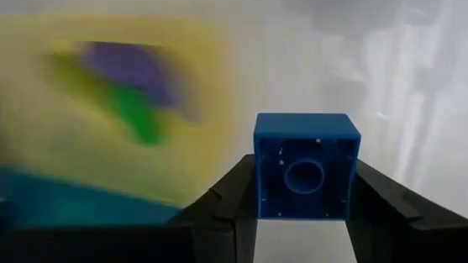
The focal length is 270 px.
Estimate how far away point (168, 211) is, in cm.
30.9
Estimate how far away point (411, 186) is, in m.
0.228
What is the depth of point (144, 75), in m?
0.239
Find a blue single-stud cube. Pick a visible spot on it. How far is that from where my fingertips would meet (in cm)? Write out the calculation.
Where the fingertips would meet: pixel (295, 172), depth: about 10.9 cm
Blue single-stud cube: pixel (307, 143), depth: about 8.3 cm
Ahead = object depth - fingertip depth = 8.3 - 10.9 = -2.6 cm
Right of the fingertips: about 0.1 cm
Down from the fingertips: about -1.3 cm
Distance = sqrt(ahead^2 + right^2 + down^2) = sqrt((-2.6)^2 + 0.1^2 + (-1.3)^2) = 2.9 cm
